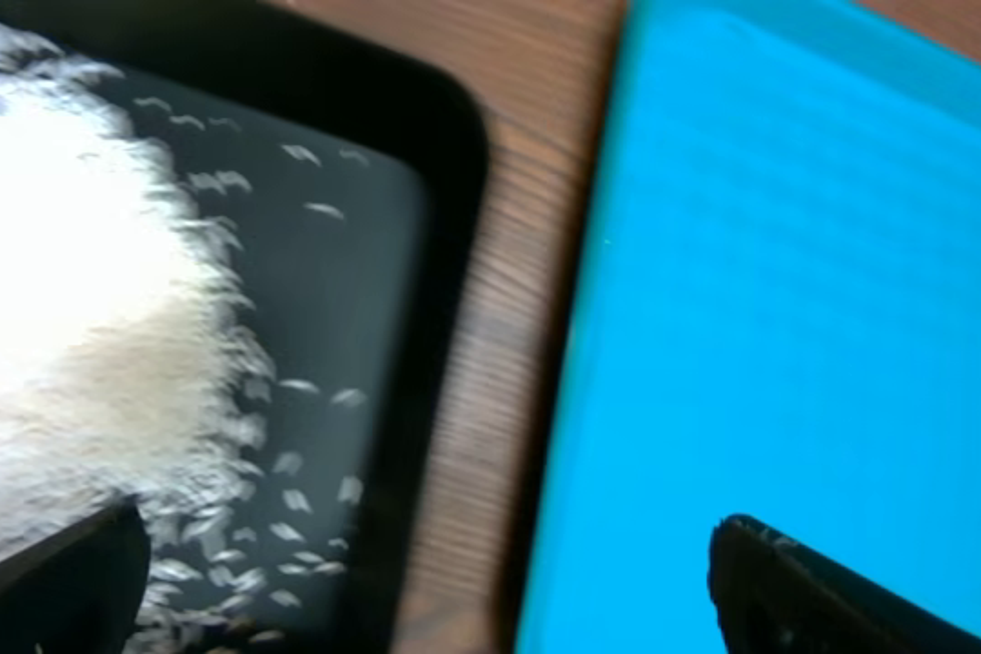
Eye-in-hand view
### Please report the distance between the fingertips and the black tray at pixel (355, 278).
a) 7 cm
b) 4 cm
c) 3 cm
d) 11 cm
d)

